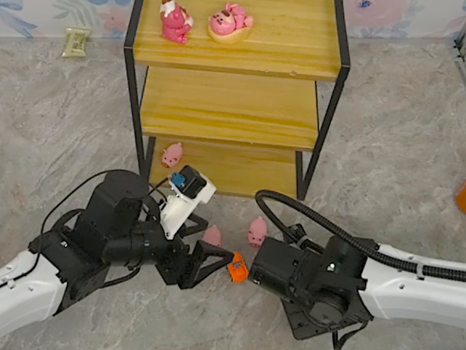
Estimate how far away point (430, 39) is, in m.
1.250
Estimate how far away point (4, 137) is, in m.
1.068
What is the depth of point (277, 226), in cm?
76.8
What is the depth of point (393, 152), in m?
1.045
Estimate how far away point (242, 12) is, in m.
0.738
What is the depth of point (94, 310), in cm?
86.0
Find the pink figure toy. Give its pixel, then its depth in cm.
(176, 23), 71.7 cm
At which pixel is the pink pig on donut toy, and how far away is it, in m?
(228, 25), 0.728 m
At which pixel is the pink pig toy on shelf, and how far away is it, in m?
(170, 155), 1.002 m
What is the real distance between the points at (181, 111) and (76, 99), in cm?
32.7
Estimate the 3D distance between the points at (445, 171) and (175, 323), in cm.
57.8
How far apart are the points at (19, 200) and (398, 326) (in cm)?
66.6
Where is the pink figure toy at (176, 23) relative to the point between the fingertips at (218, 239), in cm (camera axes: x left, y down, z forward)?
6.0, -30.4, -6.9
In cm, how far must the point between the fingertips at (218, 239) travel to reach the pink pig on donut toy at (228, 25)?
30.9
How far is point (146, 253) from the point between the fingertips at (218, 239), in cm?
13.4
